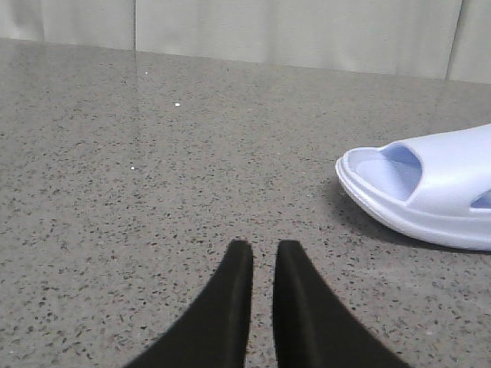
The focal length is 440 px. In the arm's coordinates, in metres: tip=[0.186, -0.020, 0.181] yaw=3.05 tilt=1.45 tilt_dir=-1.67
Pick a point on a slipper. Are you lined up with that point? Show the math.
Slipper: pixel (457, 186)
Where the gripper would land if lowered vertically: below the image
Error right in the image ≈ 0.117 m
Error up in the image ≈ 0.132 m
Image right, in the arm's axes = (cos(yaw), sin(yaw)) = (cos(3.05), sin(3.05)) = (-0.996, 0.091)
Image up, in the arm's axes = (-sin(yaw), cos(yaw)) = (-0.091, -0.996)
Move = error right × image right + error up × image up = 0.117 × (-0.996, 0.091) + 0.132 × (-0.091, -0.996) = (-0.129, -0.121) m
Goal = tip + move = (0.186, -0.020) + (-0.129, -0.121) = (0.057, -0.141) m
Length of the move = √((-0.129)² + (-0.121)²) = 0.177 m
Lined up (within 0.02 m)? 0.177 ≥ 0.02, so no
